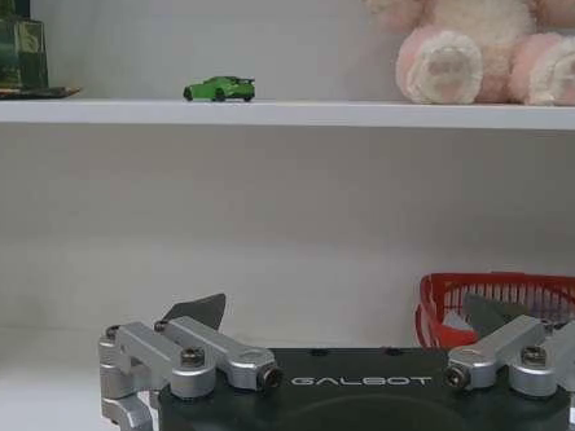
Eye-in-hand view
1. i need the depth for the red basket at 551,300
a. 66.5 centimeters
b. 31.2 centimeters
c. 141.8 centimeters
a
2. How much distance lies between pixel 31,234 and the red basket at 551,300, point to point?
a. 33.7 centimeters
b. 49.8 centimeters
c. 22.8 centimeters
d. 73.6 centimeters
d
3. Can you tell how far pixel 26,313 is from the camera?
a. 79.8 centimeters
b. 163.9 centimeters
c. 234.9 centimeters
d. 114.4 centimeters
a
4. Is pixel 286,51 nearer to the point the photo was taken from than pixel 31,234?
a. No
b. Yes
b
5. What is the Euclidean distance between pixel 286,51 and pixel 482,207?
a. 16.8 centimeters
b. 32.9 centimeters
b
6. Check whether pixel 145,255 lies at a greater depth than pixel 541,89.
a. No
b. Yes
b
